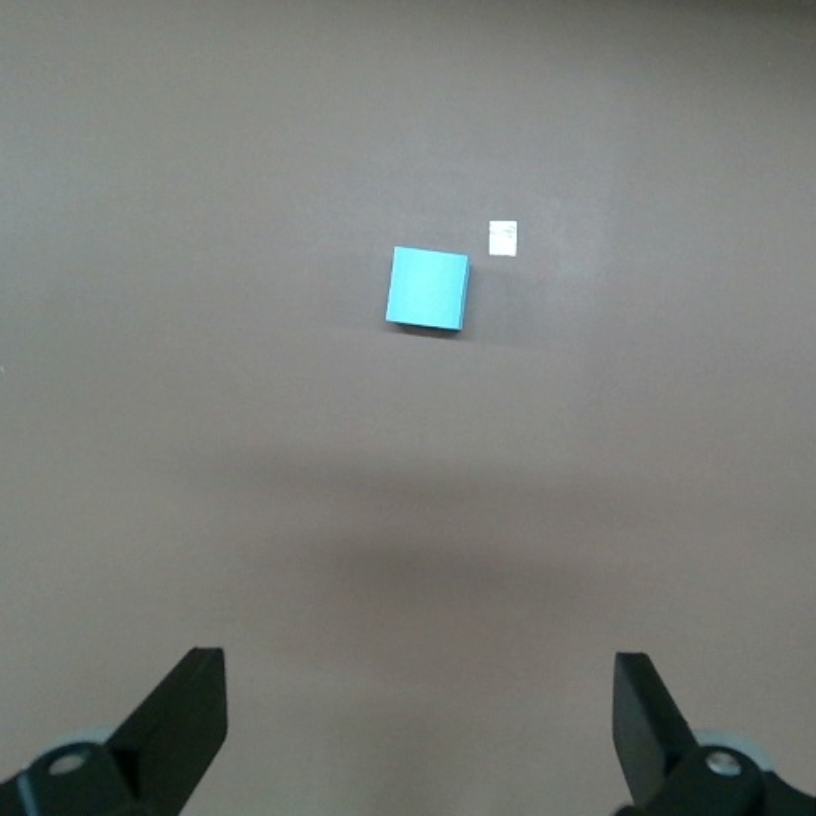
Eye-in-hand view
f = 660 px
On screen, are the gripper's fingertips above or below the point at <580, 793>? above
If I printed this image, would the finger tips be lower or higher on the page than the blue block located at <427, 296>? lower
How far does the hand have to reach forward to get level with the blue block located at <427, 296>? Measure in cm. about 41.9 centimeters
